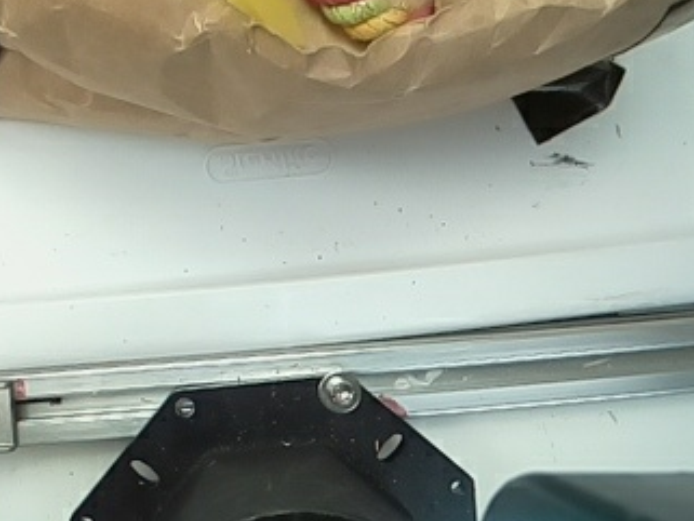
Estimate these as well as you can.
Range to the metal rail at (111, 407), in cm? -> 29cm.
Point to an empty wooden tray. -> Not in this picture.
